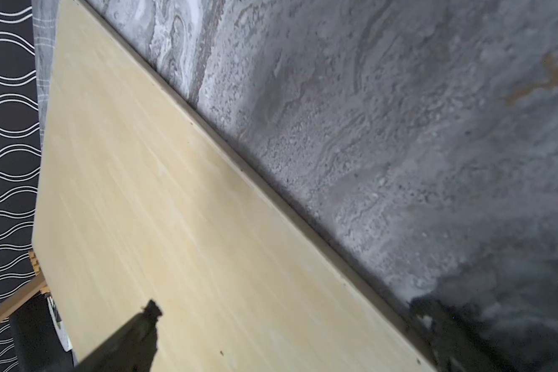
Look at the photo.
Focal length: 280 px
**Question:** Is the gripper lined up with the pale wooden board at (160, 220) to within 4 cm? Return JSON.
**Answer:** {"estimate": false}

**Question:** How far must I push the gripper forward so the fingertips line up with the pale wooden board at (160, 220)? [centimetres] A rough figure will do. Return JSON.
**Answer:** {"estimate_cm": 8}

